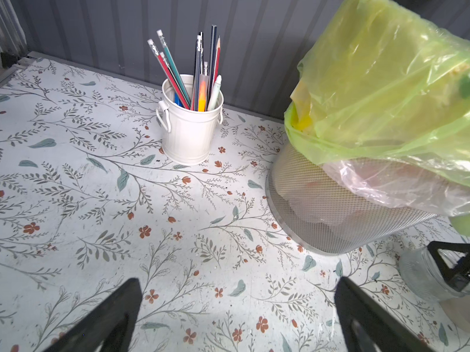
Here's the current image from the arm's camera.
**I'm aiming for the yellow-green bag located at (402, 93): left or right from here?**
right

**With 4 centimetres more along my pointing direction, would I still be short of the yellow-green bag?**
yep

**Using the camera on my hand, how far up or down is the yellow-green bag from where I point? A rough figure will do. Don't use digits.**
up by seven centimetres

